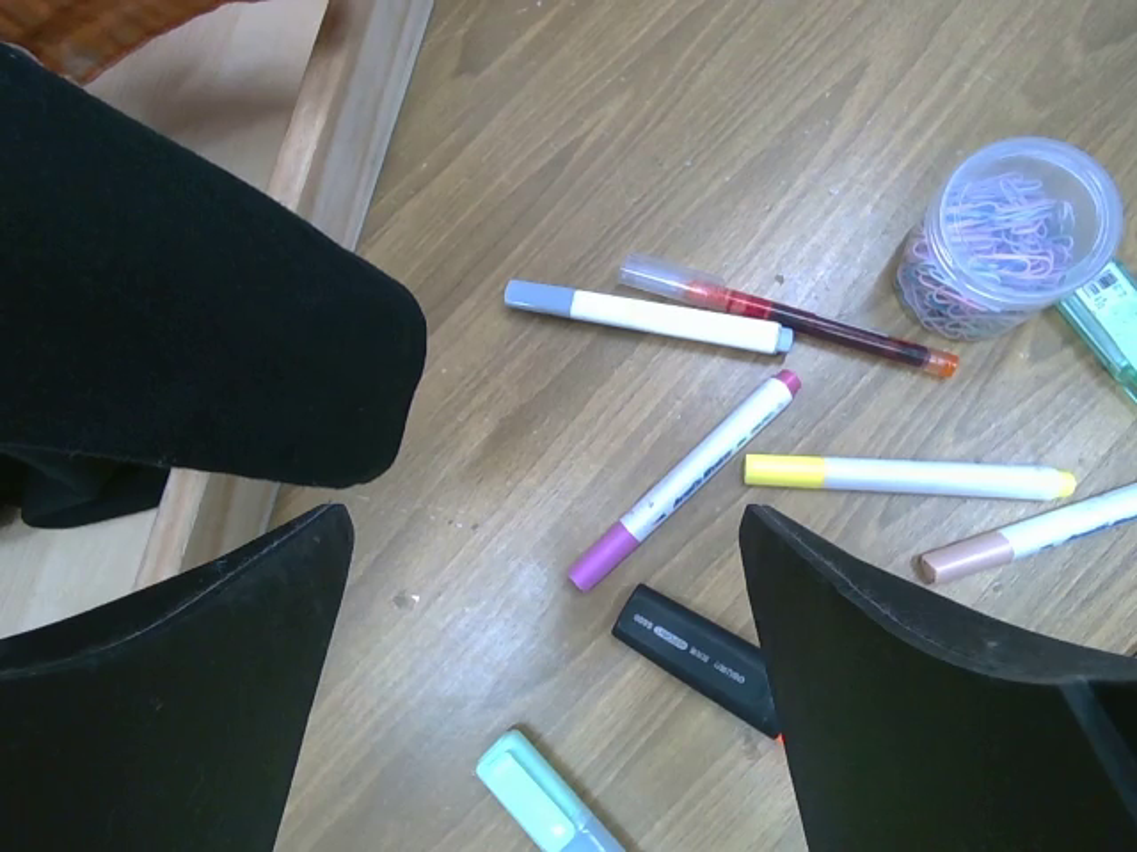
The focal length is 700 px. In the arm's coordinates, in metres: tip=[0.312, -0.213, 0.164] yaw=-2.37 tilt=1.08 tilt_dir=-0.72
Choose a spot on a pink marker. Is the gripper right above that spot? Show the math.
Pink marker: pixel (771, 398)
Going straight down, the gripper lands at: (606, 546)
Gap right in the picture ≈ 0.068 m
Gap up in the picture ≈ 0.058 m
Picture right, in the arm's axes = (cos(yaw), sin(yaw)) = (cos(-2.37), sin(-2.37)) = (-0.717, -0.697)
Picture up, in the arm's axes = (-sin(yaw), cos(yaw)) = (0.697, -0.717)
Move = gap right · picture right + gap up · picture up = 0.068 · (-0.717, -0.697) + 0.058 · (0.697, -0.717) = (-0.008, -0.089) m
New position = tip + move = (0.312, -0.213) + (-0.008, -0.089) = (0.304, -0.302) m
Distance to move = √((-0.008)² + (-0.089)²) = 0.089 m
Lined up (within 0.02 m)? 0.089 ≥ 0.02, so no
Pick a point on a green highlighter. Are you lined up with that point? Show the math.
Green highlighter: pixel (1098, 309)
Going straight down, the gripper lands at: (606, 546)
Gap right in the picture ≈ 0.191 m
Gap up in the picture ≈ 0.087 m
Picture right, in the arm's axes = (cos(yaw), sin(yaw)) = (cos(-2.37), sin(-2.37)) = (-0.717, -0.697)
Picture up, in the arm's axes = (-sin(yaw), cos(yaw)) = (0.697, -0.717)
Move = gap right · picture right + gap up · picture up = 0.191 · (-0.717, -0.697) + 0.087 · (0.697, -0.717) = (-0.076, -0.196) m
New position = tip + move = (0.312, -0.213) + (-0.076, -0.196) = (0.236, -0.409) m
Distance to move = √((-0.076)² + (-0.196)²) = 0.210 m
Lined up (within 0.02 m)? 0.210 ≥ 0.02, so no
